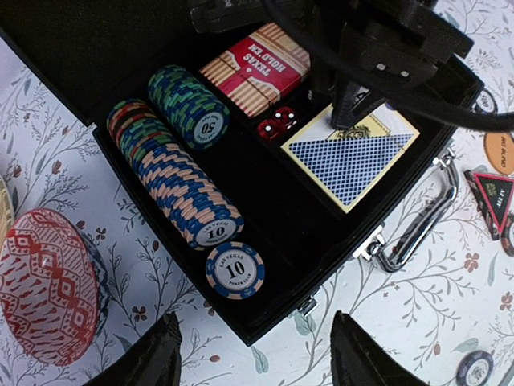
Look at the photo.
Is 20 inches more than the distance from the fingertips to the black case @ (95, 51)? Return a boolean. true
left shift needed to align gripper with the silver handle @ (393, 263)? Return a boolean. false
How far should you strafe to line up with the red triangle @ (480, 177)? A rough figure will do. 8 inches right
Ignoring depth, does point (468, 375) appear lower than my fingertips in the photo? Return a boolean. true
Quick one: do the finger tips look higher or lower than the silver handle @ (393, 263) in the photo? lower
